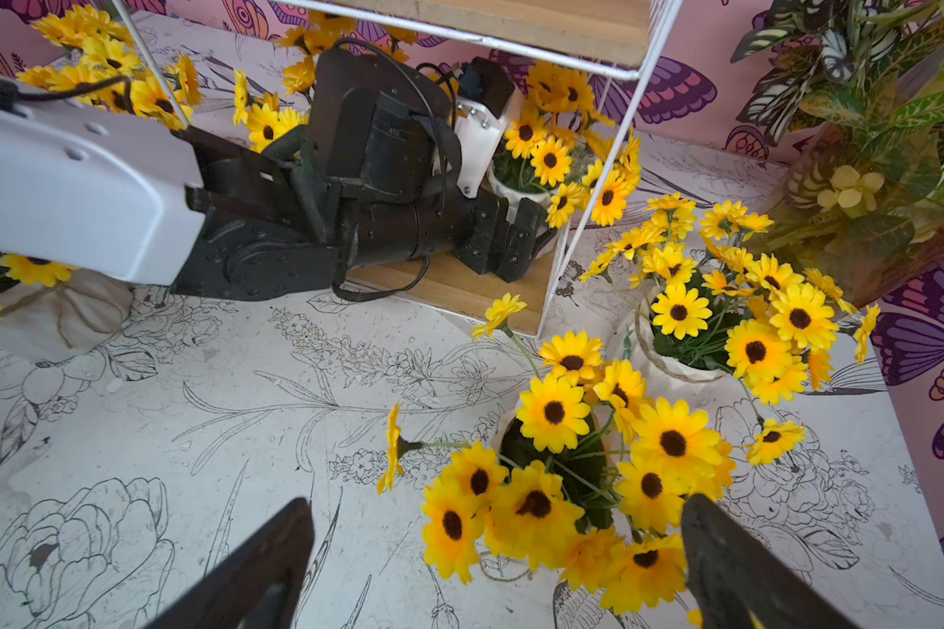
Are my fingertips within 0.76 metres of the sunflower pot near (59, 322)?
Yep
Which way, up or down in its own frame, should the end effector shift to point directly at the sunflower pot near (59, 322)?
Down
